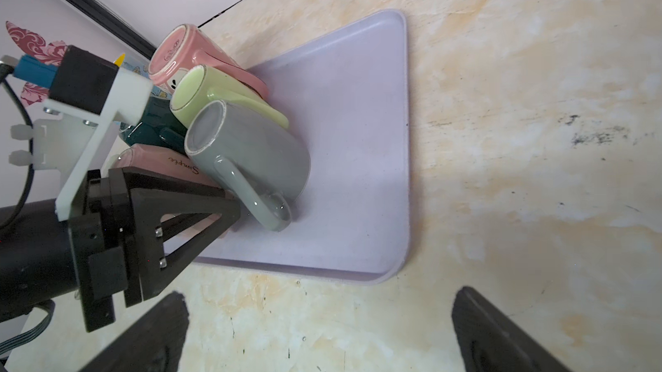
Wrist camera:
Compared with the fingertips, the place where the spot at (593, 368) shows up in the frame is lower.
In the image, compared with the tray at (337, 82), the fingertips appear lower.
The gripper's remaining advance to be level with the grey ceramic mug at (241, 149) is 15.0 centimetres.
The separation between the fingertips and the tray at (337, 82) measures 26.7 centimetres.
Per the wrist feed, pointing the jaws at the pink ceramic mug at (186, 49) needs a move up.
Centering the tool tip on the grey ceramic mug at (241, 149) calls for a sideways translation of 7.0 centimetres to the left.
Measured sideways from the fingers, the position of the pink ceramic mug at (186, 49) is 15.9 centimetres to the left.
